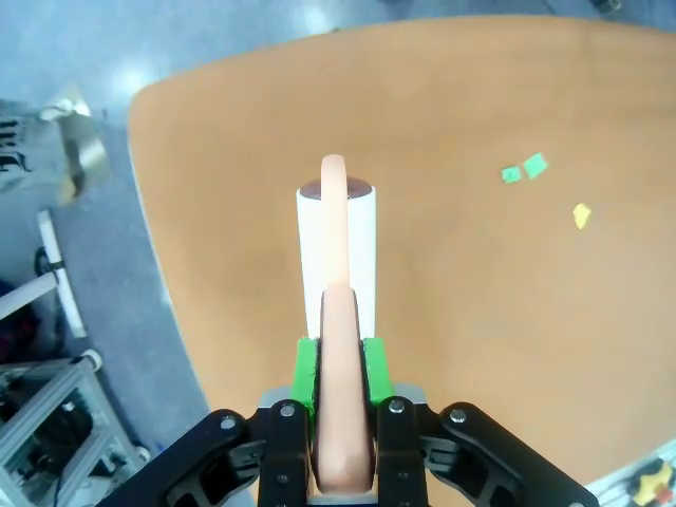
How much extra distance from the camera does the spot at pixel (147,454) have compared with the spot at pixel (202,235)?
Just about 1058 mm.
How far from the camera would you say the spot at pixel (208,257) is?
It's 309 mm away.
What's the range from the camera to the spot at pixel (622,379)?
It's 353 mm away.
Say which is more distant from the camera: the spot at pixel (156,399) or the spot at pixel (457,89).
The spot at pixel (156,399) sits farther back.
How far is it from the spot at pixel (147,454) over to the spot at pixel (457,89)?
That's roughly 1726 mm.
